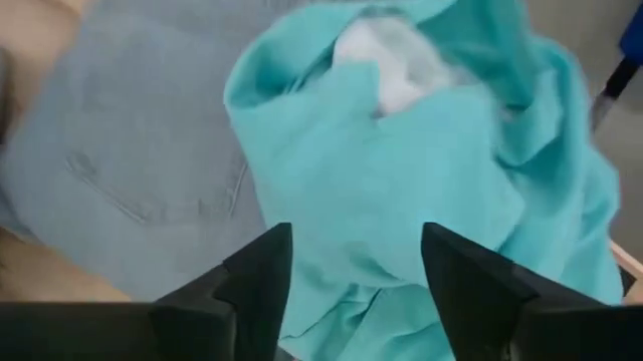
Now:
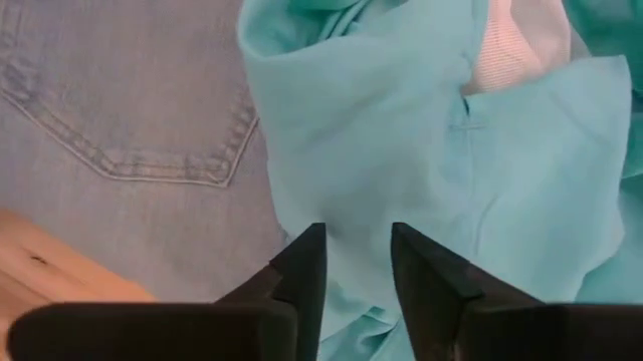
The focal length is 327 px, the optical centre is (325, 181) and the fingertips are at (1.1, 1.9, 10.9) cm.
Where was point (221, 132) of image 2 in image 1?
[223, 177]
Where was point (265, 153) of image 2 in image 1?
[254, 184]
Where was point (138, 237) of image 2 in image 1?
[167, 265]
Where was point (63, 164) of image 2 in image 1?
[113, 219]
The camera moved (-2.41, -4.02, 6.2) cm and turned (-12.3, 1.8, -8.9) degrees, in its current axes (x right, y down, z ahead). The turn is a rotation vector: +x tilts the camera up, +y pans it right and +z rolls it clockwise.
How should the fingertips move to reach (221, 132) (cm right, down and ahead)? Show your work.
In image 1: (223, 177)
Lens distortion: small
Without the rotation = (223, 177) rotated by (12.3, -1.8, 8.9) degrees = (216, 88)
Shift in y = 88 − 132 = -44 px
Pixels from centre = 88 − 181 = -93 px
Depth = (focal length × move down − pixels from centre × move ahead) / shift = (327 × (-4.02) − (-93) × 6.2) / (-44) = (-1314.54 − (-576.6)) / (-44) = -737.94 / (-44) = 16.8 cm
Right of the camera = (x − centre x) × depth / focal length = (221 − 325) × 16.8 / 327 = -5.3 cm
Down from the camera = (y − centre y) × depth / focal length = (132 − 181) × 16.8 / 327 = -2.5 cm
Offset = (right, down, depth) − fingertips = (-5.3, -2.5, 16.8) − (1.1, 1.9, 10.9) = (-6.4, -4.4, 5.9) cm
Between the fingers? no
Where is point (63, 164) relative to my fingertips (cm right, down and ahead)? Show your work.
In image 1: (113, 219)
Lens distortion: small
Without the rotation = (113, 219) rotated by (12.3, -1.8, 8.9) degrees = (98, 114)
Shift in y = 114 − 164 = -50 px
Pixels from centre = 114 − 181 = -67 px
Depth = (focal length × move down − pixels from centre × move ahead) / shift = (327 × (-4.02) − (-67) × 6.2) / (-50) = (-1314.54 − (-415.4)) / (-50) = -899.14 / (-50) = 18.0 cm
Right of the camera ≈ -14.6 cm
Down from the camera ≈ -0.9 cm
Offset = (right, down, depth) − fingertips = (-14.6, -0.9, 18.0) − (1.1, 1.9, 10.9) = (-15.7, -2.8, 7.1) cm
Between the fingers? no
